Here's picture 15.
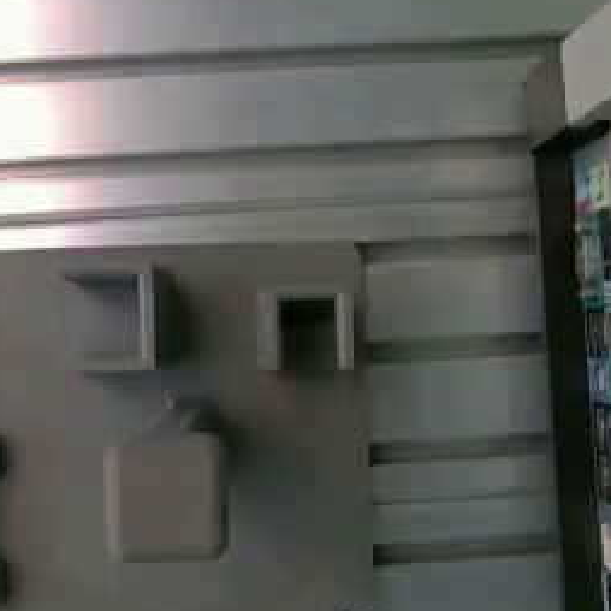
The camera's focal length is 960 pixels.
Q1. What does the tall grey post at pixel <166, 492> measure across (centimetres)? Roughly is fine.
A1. About 3 centimeters across.

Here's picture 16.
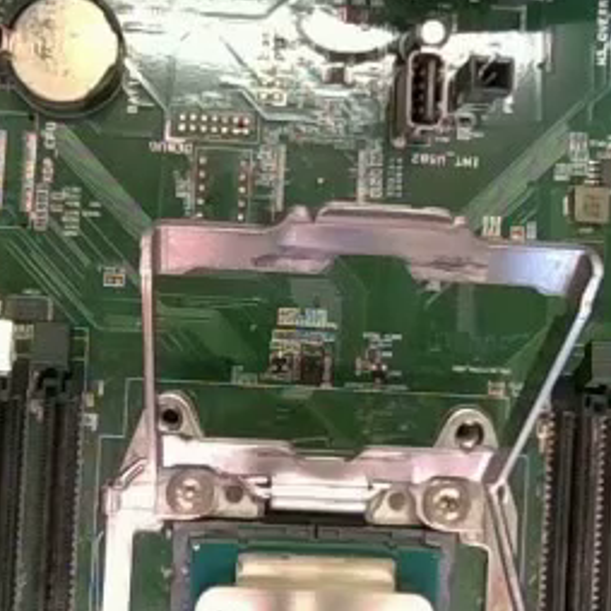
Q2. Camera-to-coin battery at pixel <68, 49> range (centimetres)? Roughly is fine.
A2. Roughly 17 centimeters.

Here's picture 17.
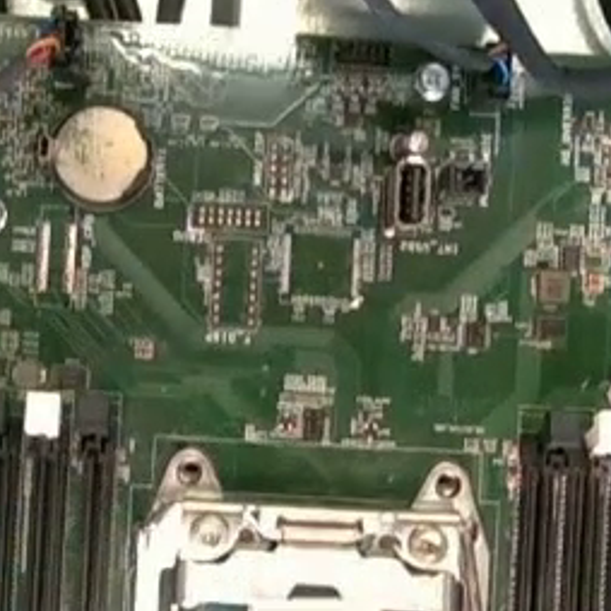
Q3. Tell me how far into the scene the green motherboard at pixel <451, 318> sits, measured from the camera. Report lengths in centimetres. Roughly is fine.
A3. Somewhere near 21 centimeters.

